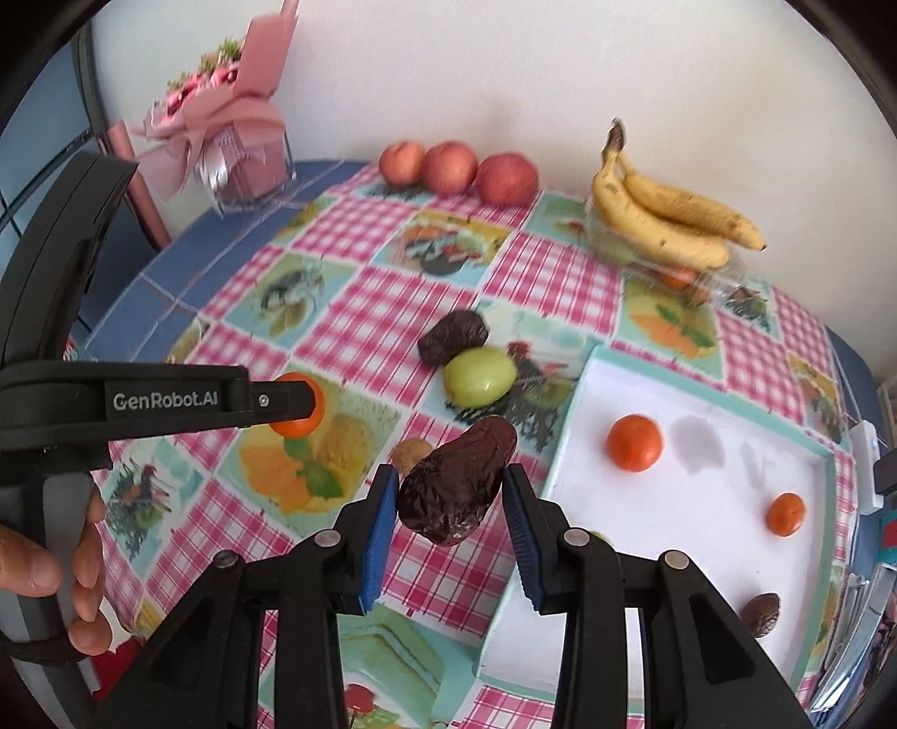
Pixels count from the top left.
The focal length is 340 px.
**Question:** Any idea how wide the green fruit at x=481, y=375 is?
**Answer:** 5.0 cm

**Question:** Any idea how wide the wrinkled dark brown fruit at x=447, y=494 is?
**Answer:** 2.8 cm

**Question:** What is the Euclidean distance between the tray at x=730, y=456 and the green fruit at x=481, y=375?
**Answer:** 21.7 cm

